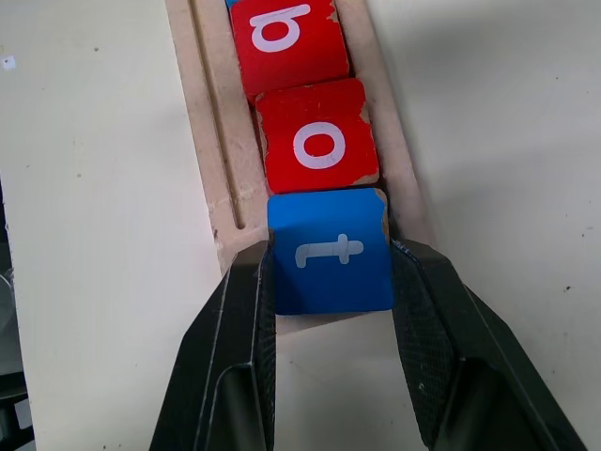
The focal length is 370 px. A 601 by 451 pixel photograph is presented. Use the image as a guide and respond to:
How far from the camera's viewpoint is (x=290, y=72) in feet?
0.368

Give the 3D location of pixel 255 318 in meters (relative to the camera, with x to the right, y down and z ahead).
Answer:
(-0.007, 0.017, 0.066)

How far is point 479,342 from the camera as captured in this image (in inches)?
2.38

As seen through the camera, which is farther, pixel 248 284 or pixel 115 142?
pixel 115 142

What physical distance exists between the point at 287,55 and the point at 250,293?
7.8 cm

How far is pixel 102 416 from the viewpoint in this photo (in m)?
0.120

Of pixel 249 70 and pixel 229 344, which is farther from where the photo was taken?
pixel 249 70

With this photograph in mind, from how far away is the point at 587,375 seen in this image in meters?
0.111

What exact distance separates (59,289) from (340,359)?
0.097 metres

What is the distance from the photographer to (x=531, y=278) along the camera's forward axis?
116 mm

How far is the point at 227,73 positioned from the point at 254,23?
18 millimetres

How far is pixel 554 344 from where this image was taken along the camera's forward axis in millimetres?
113

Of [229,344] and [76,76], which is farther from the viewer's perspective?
[76,76]

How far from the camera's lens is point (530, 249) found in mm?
117

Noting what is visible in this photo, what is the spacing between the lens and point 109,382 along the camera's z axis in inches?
4.76

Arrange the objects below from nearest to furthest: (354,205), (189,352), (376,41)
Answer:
(189,352), (354,205), (376,41)

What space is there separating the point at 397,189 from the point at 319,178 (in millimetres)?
26

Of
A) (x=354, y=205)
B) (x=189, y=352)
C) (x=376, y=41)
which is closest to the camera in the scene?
(x=189, y=352)

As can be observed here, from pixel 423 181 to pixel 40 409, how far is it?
0.145 metres

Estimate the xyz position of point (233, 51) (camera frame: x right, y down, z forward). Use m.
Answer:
(-0.021, -0.058, 0.123)

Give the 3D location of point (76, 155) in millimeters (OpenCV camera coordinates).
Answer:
(-79, -25, 132)

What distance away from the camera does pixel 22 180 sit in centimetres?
13.2

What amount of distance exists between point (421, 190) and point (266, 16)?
7.3 centimetres
